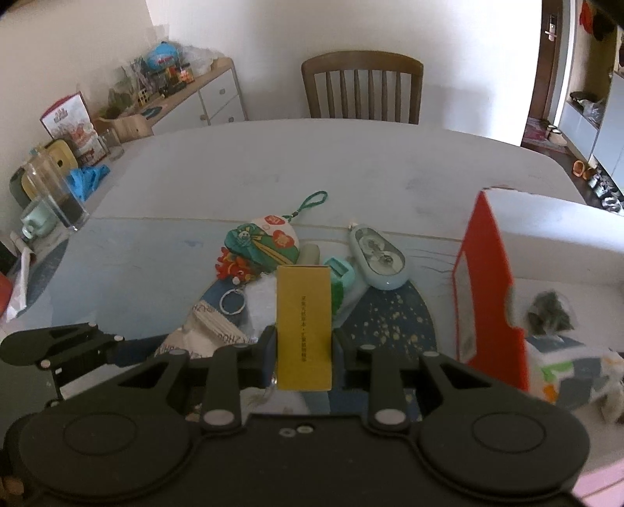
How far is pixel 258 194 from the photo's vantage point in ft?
1.32

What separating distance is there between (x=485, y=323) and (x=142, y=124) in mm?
869

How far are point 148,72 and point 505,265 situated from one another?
133.1 centimetres

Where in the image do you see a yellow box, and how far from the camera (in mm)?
(303, 323), 142 mm

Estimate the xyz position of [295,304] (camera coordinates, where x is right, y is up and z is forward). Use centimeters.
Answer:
(-0.6, -1.9, 14.4)

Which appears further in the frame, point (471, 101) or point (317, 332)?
point (471, 101)

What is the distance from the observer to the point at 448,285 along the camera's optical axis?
10.72 inches

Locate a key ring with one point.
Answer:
[233, 268]

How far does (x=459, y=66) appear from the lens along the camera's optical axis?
821 mm

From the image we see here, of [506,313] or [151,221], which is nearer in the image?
[506,313]

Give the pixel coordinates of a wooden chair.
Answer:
(362, 61)

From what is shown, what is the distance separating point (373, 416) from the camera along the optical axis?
58 millimetres

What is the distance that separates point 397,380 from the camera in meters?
0.07

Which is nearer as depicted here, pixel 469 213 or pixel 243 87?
pixel 469 213

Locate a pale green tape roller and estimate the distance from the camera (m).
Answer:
[378,261], 0.285 m

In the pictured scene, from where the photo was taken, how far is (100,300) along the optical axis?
32.5 centimetres

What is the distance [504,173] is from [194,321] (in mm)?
476

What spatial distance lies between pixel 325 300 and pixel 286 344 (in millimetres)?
30

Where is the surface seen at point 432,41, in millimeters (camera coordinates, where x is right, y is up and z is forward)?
(477, 848, 772)

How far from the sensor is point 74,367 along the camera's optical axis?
0.435 ft

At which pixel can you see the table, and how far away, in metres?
(312, 155), 0.446 metres

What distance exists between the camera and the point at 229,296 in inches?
11.77
